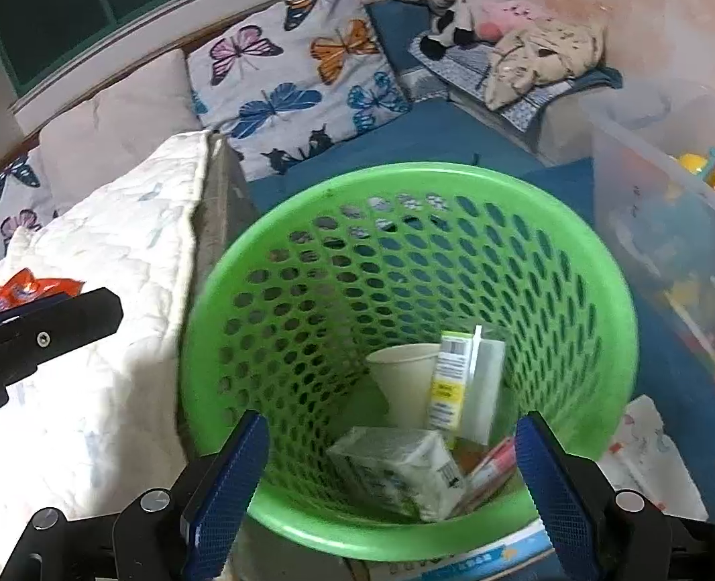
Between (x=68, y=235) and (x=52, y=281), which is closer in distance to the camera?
(x=52, y=281)

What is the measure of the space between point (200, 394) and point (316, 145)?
100.7cm

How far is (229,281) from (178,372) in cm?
7.2

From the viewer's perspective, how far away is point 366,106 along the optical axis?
1110 mm

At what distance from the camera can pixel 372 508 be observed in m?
0.32

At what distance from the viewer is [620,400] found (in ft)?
0.52

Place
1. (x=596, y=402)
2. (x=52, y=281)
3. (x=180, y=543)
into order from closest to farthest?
1. (x=180, y=543)
2. (x=596, y=402)
3. (x=52, y=281)

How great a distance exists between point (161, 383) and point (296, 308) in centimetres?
13.7

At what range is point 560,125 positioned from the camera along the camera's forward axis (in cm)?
71.7

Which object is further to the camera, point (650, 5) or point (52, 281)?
point (650, 5)

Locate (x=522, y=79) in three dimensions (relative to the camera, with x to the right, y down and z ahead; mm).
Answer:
(322, -430, 707)

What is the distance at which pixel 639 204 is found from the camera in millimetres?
435

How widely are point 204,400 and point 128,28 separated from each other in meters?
2.03

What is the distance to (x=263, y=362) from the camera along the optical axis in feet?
1.00

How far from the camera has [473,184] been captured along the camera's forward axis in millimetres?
289

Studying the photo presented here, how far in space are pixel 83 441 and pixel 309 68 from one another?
1.08m

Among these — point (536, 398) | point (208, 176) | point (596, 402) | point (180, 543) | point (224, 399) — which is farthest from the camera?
point (208, 176)

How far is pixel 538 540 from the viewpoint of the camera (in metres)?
0.31

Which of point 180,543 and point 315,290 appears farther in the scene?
point 315,290

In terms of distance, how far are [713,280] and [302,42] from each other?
1100 millimetres

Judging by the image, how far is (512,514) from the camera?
14.4 cm

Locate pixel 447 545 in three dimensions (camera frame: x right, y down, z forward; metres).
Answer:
(0.035, 0.103, 0.142)

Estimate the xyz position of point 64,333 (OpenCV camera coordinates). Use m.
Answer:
(-0.105, 0.014, 0.120)
